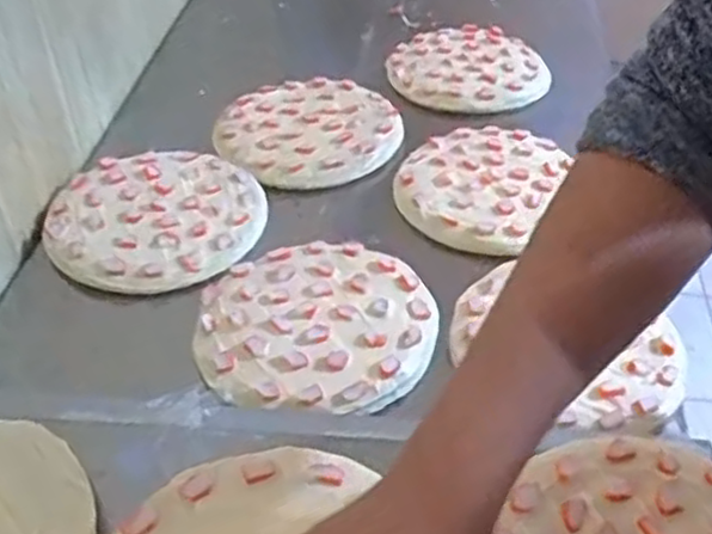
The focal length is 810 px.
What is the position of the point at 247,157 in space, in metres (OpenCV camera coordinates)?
(-0.112, -0.116, 0.875)

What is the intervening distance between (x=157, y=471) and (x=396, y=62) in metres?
0.670

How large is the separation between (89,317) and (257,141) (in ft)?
0.888

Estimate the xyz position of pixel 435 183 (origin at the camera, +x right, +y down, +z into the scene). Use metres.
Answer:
(0.083, -0.086, 0.825)

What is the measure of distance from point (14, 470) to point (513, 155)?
1.874 ft

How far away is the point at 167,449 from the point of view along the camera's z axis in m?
0.524

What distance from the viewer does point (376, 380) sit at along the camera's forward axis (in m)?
0.637

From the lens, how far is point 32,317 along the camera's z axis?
731 mm

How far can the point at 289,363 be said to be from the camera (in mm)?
654

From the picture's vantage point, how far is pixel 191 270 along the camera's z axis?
75.1 cm

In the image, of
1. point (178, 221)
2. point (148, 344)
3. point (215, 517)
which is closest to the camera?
point (215, 517)

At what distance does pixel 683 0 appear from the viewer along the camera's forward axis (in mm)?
342

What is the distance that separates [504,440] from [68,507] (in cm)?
28.3

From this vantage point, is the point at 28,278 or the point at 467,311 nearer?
the point at 467,311

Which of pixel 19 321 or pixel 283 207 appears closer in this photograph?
pixel 19 321

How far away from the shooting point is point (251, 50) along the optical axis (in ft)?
3.842

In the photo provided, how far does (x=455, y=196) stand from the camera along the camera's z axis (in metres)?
0.808

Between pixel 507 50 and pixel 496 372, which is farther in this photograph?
pixel 507 50

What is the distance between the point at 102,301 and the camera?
2.450 feet

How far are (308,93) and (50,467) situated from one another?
1.922 ft

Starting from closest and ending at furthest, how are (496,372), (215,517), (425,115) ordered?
(496,372) < (215,517) < (425,115)

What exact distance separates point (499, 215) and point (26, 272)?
1.457 ft

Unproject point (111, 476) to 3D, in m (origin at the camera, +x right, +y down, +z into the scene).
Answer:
(-0.146, 0.127, 0.505)
